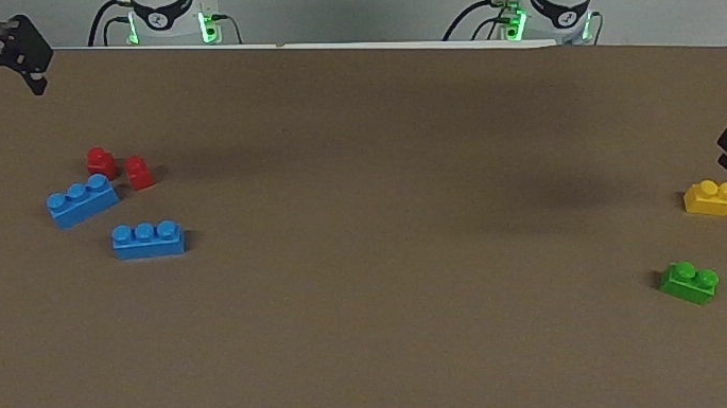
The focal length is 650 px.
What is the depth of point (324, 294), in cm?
94.5
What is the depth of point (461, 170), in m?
1.080
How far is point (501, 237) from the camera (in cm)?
100.9
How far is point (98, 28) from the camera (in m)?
1.443
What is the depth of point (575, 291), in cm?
95.6
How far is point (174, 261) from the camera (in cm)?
97.1
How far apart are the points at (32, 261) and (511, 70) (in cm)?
86.7
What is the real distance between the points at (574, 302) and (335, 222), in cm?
37.4
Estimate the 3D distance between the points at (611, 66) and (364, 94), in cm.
46.7
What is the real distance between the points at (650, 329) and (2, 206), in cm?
99.1
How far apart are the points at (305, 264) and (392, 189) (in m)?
0.192
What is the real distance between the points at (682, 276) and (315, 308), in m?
0.525
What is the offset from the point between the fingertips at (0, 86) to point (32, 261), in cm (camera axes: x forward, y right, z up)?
23.7, -8.7, -22.9
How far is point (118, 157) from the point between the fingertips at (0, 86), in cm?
34.1
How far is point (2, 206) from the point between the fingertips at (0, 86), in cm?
36.4
